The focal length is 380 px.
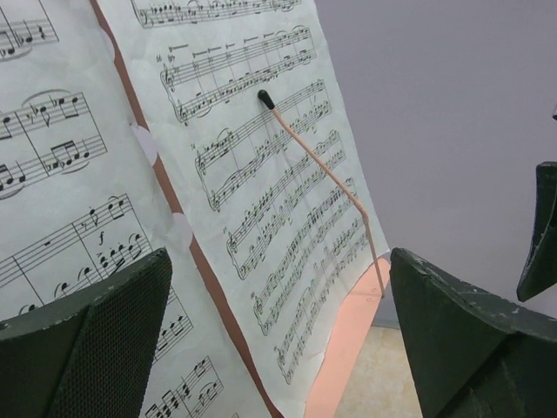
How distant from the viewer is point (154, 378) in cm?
16.0

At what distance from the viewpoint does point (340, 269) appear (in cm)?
32.6

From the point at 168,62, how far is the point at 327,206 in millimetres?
177

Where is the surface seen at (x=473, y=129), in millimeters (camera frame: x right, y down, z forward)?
(299, -122, 571)

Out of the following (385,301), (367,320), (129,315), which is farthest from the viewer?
(385,301)

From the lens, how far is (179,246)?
0.565 ft

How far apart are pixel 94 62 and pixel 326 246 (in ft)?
0.713

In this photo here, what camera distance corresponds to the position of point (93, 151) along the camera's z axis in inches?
5.57

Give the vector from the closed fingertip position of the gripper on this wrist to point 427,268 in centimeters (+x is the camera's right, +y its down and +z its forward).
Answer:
(4.6, -0.1, -3.3)

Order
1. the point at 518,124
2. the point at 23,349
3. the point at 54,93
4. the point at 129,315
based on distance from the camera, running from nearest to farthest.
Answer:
1. the point at 23,349
2. the point at 129,315
3. the point at 54,93
4. the point at 518,124

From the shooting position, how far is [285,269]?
0.246m

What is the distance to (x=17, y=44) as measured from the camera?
0.122m

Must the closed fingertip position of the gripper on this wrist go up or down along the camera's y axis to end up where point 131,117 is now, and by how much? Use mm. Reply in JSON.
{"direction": "up", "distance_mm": 57}

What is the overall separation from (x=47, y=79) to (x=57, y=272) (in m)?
0.067

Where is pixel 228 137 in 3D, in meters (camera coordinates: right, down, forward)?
(-0.027, -0.039, 0.206)

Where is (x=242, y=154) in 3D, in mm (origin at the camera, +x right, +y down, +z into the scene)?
(-21, -31, 216)

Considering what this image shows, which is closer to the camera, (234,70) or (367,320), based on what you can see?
(234,70)

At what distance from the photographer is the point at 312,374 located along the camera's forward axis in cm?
26.0

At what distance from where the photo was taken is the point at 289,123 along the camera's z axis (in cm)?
26.5

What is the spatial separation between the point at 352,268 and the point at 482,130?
37.3cm

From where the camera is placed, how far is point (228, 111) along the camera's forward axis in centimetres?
20.8

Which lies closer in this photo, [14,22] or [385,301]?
[14,22]

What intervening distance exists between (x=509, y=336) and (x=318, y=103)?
0.251 meters

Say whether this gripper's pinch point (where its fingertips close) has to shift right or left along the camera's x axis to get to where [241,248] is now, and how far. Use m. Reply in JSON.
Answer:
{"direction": "left", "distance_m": 0.021}

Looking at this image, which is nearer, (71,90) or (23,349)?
(23,349)

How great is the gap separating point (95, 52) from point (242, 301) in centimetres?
13.3

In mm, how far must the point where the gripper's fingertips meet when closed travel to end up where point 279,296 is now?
94
